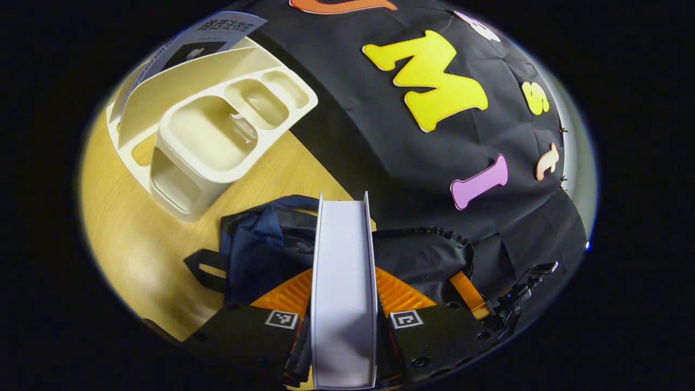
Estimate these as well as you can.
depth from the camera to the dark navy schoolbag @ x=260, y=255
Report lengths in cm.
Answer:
21.4 cm.
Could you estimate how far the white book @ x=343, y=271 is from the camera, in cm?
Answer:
10.5 cm.
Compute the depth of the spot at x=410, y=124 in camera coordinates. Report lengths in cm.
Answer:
44.2 cm.
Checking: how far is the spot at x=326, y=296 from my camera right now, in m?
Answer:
0.091 m.
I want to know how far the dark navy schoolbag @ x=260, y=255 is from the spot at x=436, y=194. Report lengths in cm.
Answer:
59.3 cm.
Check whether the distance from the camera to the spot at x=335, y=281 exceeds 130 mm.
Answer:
No.
